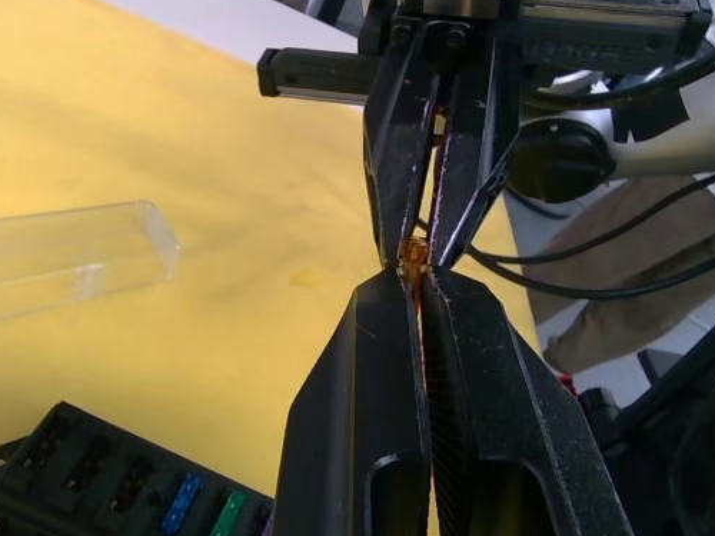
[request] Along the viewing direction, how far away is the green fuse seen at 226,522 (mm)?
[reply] Close to 186 millimeters.
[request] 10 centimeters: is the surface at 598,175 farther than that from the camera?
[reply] Yes.
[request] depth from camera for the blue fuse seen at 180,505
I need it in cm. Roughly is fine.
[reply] 18 centimeters, roughly.
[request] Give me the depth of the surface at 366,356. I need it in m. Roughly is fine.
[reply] 0.07 meters.
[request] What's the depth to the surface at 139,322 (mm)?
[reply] I'd estimate 256 millimeters.
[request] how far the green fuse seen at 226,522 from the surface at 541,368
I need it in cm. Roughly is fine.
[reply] Looks like 15 centimeters.
